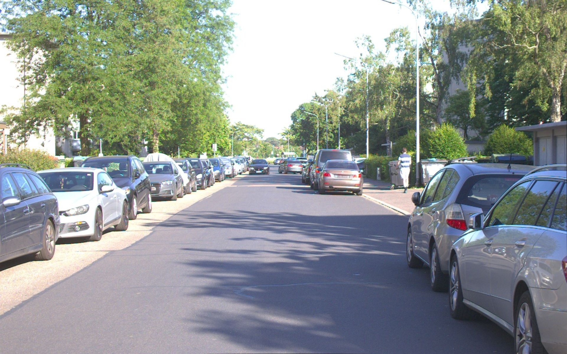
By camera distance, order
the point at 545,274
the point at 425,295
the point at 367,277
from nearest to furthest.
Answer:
the point at 545,274
the point at 425,295
the point at 367,277

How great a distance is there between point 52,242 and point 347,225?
945cm

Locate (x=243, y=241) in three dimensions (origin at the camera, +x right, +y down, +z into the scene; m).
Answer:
(-0.69, 1.24, 18.39)

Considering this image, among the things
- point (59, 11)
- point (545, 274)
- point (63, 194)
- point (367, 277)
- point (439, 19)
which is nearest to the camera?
point (545, 274)

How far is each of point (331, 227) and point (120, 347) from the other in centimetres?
1443

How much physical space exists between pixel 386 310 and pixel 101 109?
51.2 m

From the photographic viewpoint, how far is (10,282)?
1274 cm

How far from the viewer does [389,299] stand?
1110 centimetres

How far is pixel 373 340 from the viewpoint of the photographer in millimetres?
8682

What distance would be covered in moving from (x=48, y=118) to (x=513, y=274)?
5709 cm

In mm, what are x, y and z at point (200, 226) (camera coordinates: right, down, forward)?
(-1807, 1175, 22696)

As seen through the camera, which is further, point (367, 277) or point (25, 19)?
point (25, 19)

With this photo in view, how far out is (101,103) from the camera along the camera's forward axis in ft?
199

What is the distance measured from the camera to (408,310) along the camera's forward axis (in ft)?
34.2

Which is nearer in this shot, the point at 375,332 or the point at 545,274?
the point at 545,274

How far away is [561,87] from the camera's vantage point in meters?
49.9

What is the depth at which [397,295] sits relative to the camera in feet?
37.8

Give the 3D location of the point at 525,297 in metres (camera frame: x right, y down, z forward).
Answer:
(1.72, 0.87, 7.16)

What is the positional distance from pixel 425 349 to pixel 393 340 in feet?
1.35

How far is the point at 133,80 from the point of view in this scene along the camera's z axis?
6098 cm

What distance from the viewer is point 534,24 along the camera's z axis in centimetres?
4687

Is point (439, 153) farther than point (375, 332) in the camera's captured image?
Yes

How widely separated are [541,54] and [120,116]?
85.7 feet
